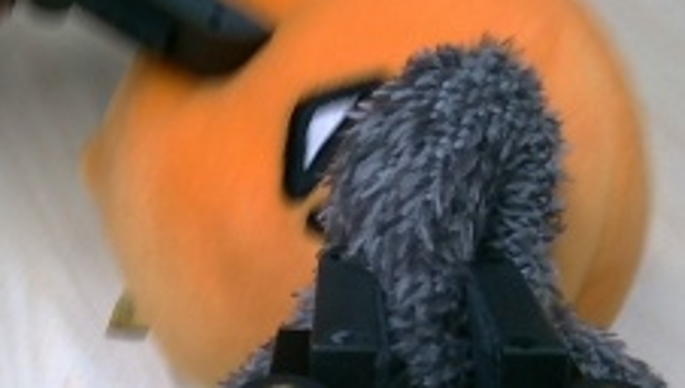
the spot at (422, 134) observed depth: 97 millimeters
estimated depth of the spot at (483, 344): 77 millimeters
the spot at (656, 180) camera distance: 223 millimeters
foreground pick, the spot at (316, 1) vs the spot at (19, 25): the spot at (316, 1)
